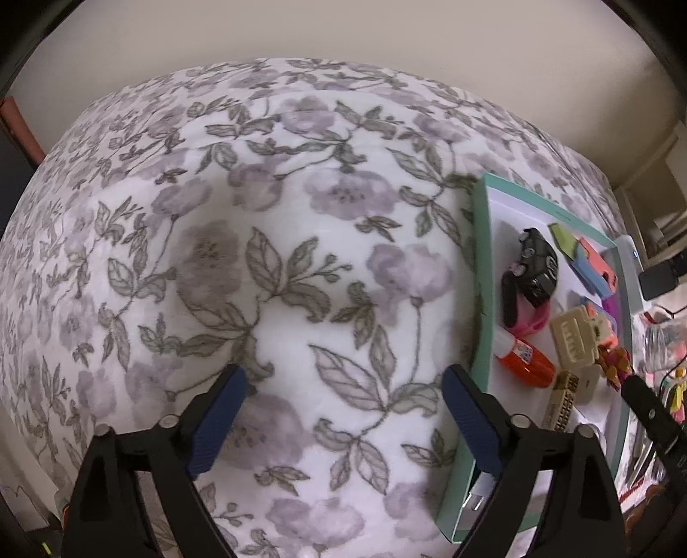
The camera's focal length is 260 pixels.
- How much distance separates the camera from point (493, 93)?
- 286 mm
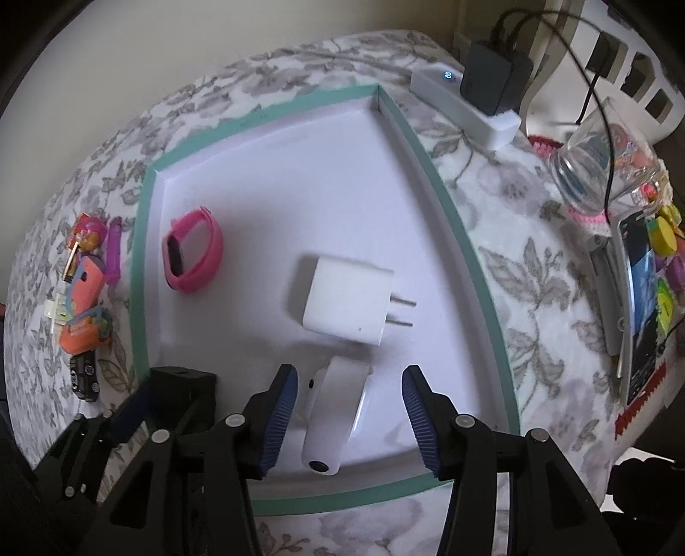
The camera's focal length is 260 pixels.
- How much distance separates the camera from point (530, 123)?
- 184 mm
